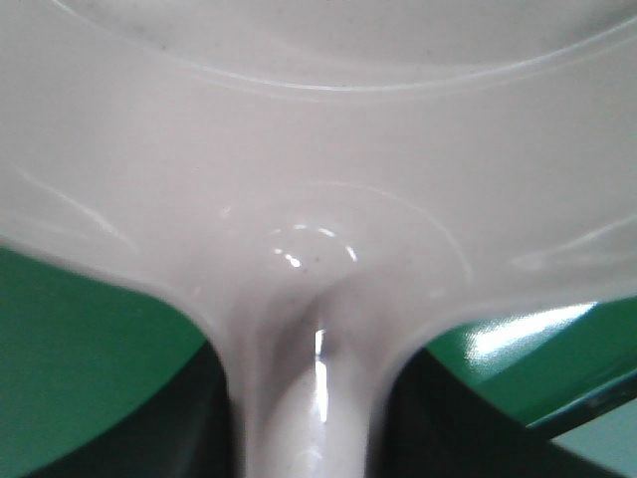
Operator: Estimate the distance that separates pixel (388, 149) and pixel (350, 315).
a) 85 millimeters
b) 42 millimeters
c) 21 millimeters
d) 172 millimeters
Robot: b) 42 millimeters
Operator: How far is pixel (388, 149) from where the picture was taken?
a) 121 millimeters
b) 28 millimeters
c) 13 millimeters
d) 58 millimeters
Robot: a) 121 millimeters
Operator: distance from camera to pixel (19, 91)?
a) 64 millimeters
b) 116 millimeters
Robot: b) 116 millimeters
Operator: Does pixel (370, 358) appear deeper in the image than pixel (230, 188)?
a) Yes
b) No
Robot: b) No
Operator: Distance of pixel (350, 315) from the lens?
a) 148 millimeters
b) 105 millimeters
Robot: b) 105 millimeters
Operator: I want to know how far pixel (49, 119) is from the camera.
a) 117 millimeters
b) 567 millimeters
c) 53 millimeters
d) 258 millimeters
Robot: a) 117 millimeters
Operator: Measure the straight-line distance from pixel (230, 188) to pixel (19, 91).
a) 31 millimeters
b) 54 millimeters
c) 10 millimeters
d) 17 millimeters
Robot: b) 54 millimeters
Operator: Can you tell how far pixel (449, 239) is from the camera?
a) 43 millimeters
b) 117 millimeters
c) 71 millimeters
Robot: b) 117 millimeters
